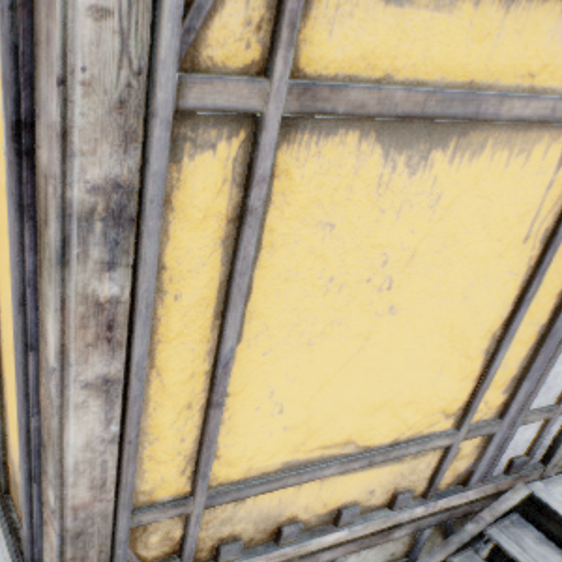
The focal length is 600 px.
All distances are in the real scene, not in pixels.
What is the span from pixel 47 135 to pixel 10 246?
0.51 m

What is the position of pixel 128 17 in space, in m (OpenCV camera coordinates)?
(-0.42, -0.69, 1.74)

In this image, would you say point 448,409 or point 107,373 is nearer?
point 107,373

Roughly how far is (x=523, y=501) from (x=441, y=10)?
3310 mm

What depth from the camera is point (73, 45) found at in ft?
5.50

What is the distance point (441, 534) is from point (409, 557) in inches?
11.7

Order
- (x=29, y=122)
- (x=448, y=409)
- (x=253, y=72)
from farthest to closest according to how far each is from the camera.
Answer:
(x=448, y=409) → (x=253, y=72) → (x=29, y=122)

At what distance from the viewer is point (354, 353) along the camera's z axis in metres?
2.90

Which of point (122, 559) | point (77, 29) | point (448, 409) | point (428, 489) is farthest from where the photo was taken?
point (428, 489)

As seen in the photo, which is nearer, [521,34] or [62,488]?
[62,488]

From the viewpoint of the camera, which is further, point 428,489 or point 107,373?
point 428,489

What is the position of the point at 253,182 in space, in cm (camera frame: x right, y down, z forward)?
(-11, -31, 214)

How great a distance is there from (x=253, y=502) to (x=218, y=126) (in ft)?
6.23

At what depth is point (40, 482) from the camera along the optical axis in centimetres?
245

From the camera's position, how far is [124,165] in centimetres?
188

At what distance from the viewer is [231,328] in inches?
92.9

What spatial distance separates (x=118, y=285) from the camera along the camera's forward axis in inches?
80.0

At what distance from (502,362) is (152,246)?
95.2 inches

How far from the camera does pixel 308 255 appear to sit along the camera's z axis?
2473mm

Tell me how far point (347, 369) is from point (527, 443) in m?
2.11

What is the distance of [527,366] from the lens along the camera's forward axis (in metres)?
3.81

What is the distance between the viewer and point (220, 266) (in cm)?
225

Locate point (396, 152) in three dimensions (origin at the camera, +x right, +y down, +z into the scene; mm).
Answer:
(399, -446, 2503)
